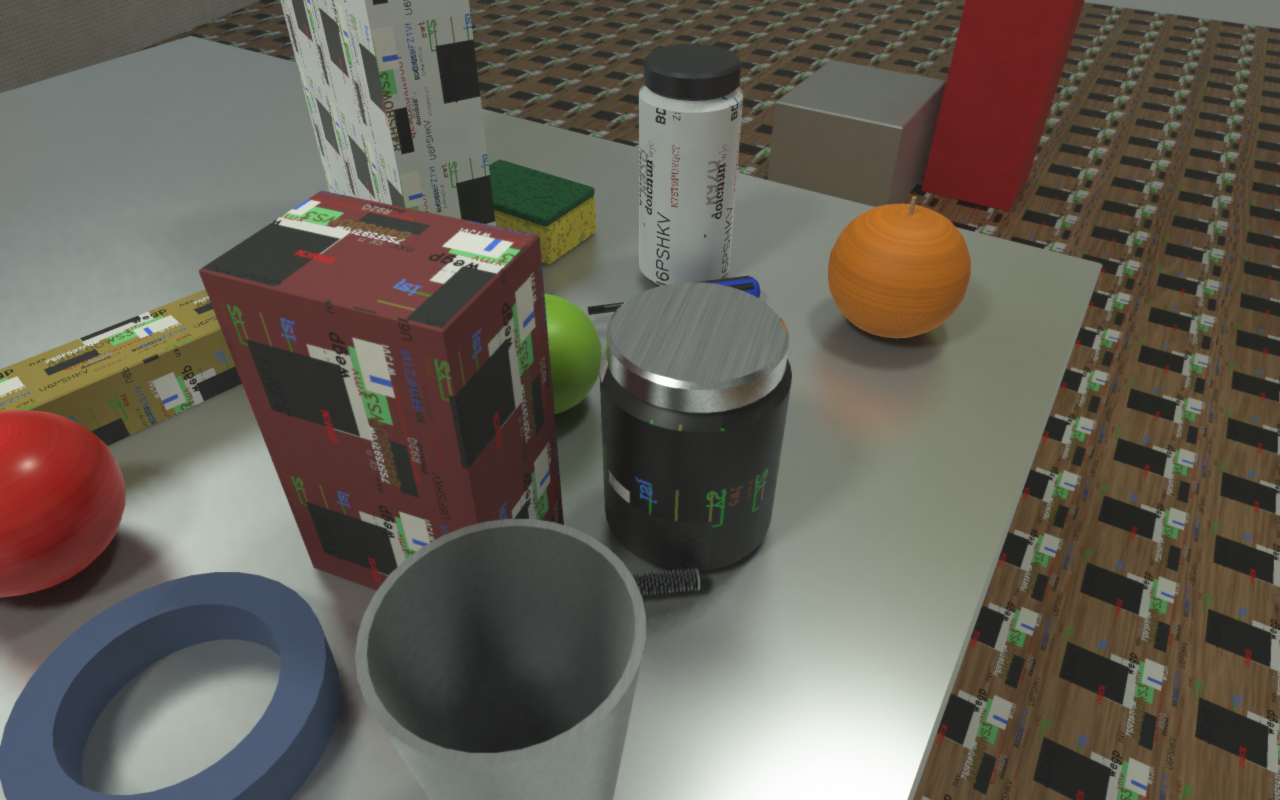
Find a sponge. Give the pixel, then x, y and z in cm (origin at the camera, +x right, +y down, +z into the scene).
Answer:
(542, 207), at (-6.6, -13.1, 57.0)

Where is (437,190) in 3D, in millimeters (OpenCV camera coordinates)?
(-108, -112, 447)

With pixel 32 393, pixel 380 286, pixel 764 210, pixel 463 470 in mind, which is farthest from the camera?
pixel 764 210

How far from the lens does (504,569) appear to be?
0.27 m

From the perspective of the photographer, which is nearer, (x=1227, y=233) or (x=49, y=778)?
(x=49, y=778)

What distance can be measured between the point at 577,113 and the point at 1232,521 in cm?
225.6

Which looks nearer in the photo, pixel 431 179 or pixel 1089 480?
pixel 431 179

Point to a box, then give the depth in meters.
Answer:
[393,375], 0.273 meters

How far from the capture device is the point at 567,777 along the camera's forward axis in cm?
22.0

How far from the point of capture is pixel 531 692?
0.991ft

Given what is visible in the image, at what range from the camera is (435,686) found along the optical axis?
0.889 feet

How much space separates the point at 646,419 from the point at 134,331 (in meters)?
0.31

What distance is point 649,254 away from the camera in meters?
0.54

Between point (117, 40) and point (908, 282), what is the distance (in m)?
3.87

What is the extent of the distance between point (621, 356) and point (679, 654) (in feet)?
0.41

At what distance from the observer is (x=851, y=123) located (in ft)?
7.08

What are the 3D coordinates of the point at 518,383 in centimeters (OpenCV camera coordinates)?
(-4.5, -0.6, 31.0)

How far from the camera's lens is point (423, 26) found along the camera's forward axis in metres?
0.40

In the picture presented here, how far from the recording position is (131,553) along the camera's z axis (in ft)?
1.26
